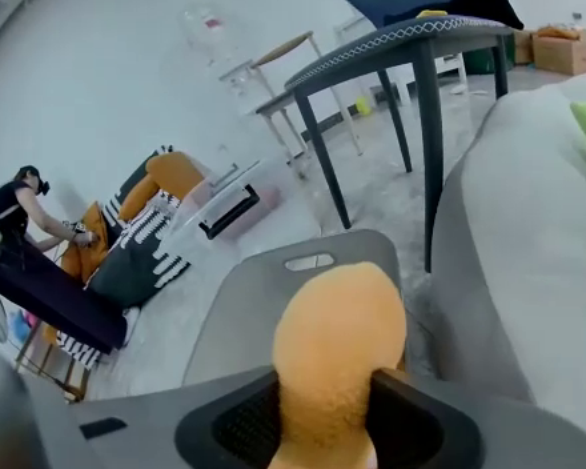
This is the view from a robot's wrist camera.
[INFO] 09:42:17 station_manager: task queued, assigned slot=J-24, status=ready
### From where this photo was taken, how far away is the pillow at column 328, row 376? I need it in cm. Leave out the unit.
6.5

### Depth of the point at column 208, row 328 from the viewer? I need it in cm. Leave out the unit.
26.2

### Please compare the point at column 425, row 155 and the point at column 473, row 293 and say which is nearer to the camera.
point at column 473, row 293

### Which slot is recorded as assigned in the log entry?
Slot J-24.

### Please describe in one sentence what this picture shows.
The picture shows a tilted view of a room with pale walls, in which a gripper is in the foreground, a person leans over cushions on the left, and a clear plastic bin and dark-legged furniture stand nearby.

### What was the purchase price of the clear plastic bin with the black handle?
The price of the bin cannot be determined from the photograph.

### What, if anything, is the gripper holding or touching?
The gripper is holding a soft, fuzzy, orange-yellow object.

